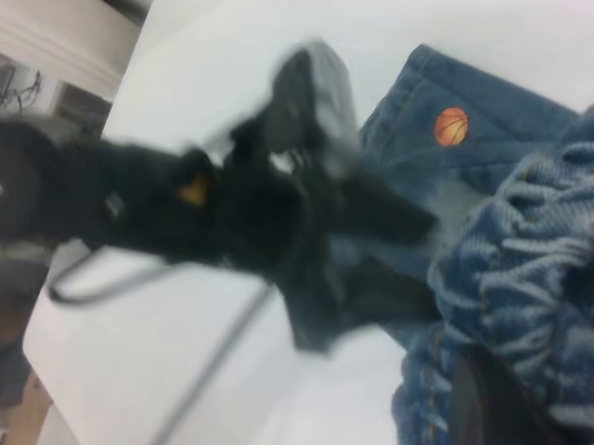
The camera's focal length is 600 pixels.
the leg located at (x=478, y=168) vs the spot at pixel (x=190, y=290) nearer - The leg located at (x=478, y=168)
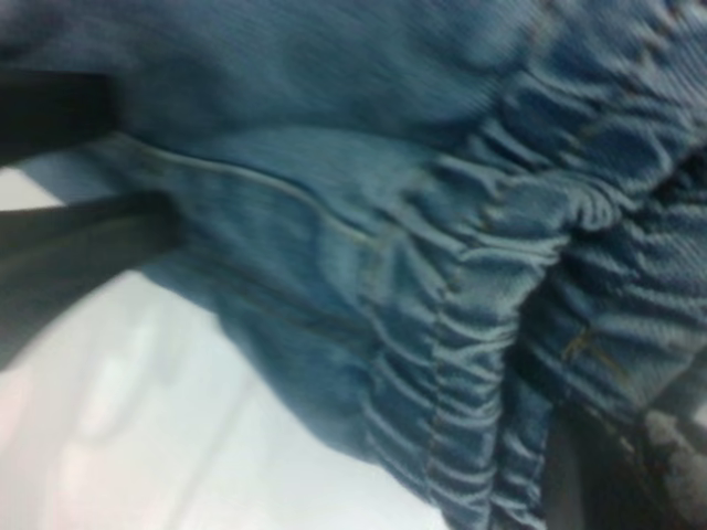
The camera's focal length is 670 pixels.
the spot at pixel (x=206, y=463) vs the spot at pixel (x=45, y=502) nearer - The spot at pixel (x=206, y=463)
